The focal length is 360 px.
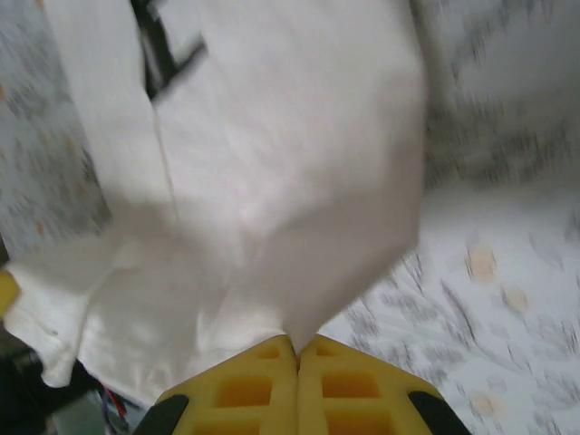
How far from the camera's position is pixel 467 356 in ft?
0.506

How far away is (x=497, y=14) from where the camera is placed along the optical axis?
11.6cm

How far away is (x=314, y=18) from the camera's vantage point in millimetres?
152

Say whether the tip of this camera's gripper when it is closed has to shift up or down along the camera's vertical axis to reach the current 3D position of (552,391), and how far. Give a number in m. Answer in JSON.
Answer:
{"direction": "down", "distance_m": 0.033}

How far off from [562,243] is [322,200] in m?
0.096

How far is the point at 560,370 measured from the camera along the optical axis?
134 mm

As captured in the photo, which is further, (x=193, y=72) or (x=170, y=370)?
(x=193, y=72)

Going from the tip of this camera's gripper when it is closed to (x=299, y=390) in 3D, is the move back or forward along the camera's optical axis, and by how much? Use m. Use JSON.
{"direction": "back", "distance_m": 0.029}

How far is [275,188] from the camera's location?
18.9 cm

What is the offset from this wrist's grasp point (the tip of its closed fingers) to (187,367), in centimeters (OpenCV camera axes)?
(-5.5, 4.2, 8.7)

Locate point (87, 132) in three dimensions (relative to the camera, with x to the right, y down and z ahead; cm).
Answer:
(-17.4, -7.2, 29.8)

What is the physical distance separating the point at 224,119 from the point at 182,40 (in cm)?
5.4

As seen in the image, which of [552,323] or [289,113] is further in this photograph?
[289,113]

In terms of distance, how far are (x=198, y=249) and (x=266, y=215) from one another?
6.7 cm

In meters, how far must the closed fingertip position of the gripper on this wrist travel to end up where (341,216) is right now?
0.085

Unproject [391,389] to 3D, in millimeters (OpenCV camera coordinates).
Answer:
(18, 31, 64)

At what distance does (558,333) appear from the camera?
0.429 ft

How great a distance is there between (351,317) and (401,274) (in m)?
0.040

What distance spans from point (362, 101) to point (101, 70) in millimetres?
212

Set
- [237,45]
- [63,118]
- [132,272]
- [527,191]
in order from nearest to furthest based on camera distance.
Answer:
[527,191], [237,45], [132,272], [63,118]

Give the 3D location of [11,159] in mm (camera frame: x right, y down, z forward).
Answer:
(-345, -71, 429)

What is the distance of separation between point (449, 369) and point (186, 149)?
0.619ft

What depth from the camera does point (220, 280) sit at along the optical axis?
0.221 meters

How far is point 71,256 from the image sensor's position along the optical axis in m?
0.240

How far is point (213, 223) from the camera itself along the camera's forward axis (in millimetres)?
226

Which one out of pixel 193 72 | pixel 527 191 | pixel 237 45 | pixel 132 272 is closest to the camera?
pixel 527 191

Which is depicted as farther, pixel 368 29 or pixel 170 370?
pixel 170 370
